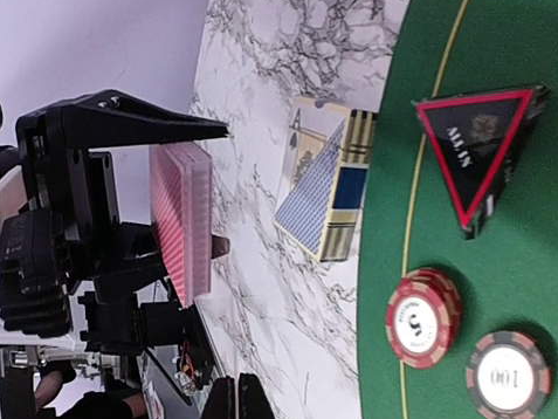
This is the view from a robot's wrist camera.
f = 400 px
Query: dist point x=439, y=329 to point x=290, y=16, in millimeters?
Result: Approx. 256 millimeters
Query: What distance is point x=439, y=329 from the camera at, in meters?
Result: Approx. 0.159 meters
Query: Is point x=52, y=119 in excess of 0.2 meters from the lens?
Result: No
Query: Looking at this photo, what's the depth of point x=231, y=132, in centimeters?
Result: Approx. 41.2 centimeters
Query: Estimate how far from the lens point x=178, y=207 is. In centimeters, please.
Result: Approx. 16.0 centimeters
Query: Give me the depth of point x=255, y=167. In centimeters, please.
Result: Approx. 36.0 centimeters
